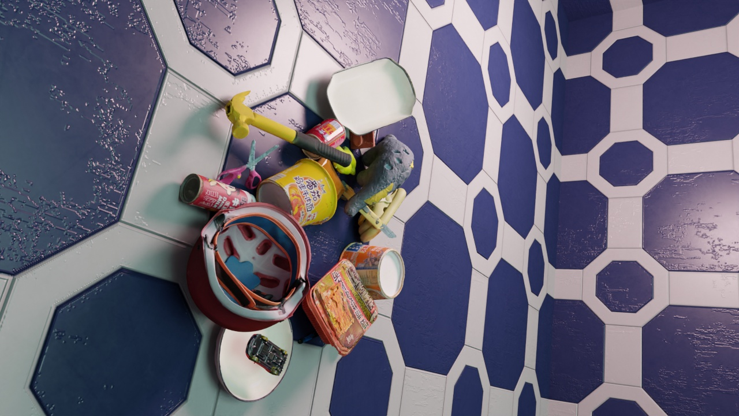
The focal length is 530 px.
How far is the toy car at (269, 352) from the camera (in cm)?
98.2
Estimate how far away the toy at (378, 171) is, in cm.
131.4
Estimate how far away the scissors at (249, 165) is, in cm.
99.3
